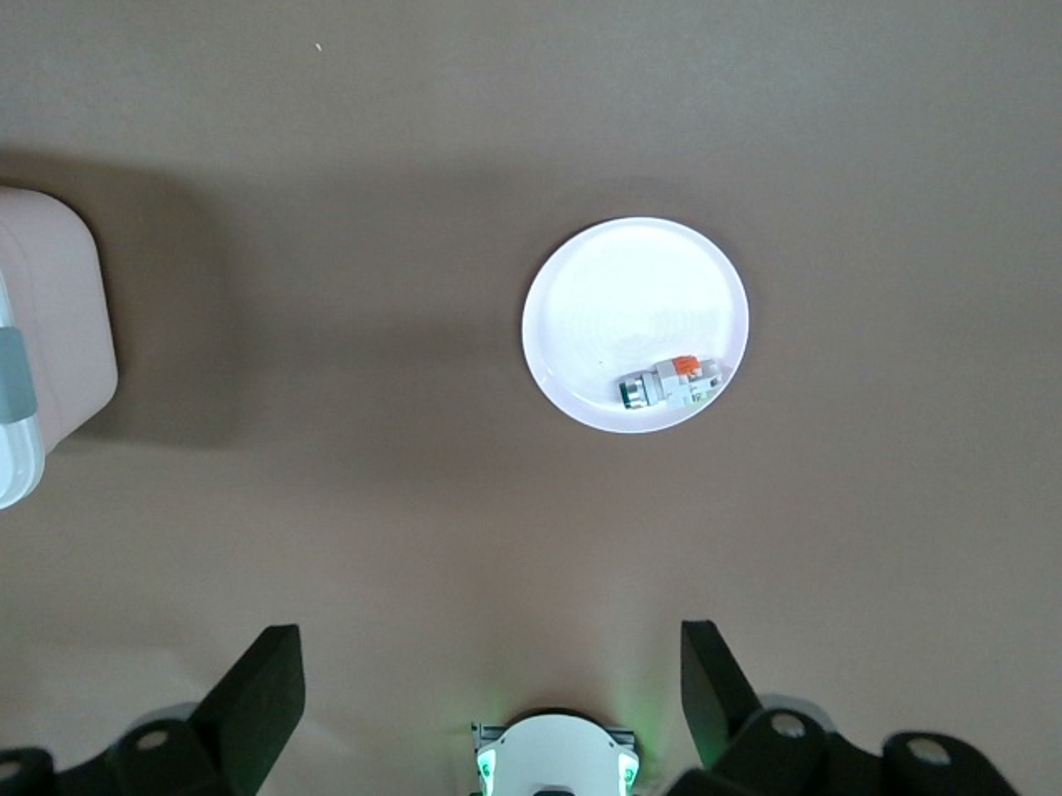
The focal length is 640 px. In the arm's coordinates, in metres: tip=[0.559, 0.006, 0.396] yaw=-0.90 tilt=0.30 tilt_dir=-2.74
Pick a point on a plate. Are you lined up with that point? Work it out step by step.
Plate: pixel (636, 294)
Going straight down, the gripper lands at: (554, 284)
Offset right in the image ≈ 0.068 m
Offset up in the image ≈ -0.009 m
Image right, in the arm's axes = (cos(yaw), sin(yaw)) = (cos(-0.90), sin(-0.90)) = (0.622, -0.783)
Image up, in the arm's axes = (-sin(yaw), cos(yaw)) = (0.783, 0.622)
Move = offset right * image right + offset up * image up = 0.068 * (0.622, -0.783) + (-0.009) * (0.783, 0.622) = (0.035, -0.059) m
Target = tip + move = (0.559, 0.006) + (0.035, -0.059) = (0.594, -0.053) m
Length of the move = sqrt(0.035^2 + (-0.059)^2) = 0.069 m
Lined up (within 0.02 m)? 0.069 >= 0.02, so no
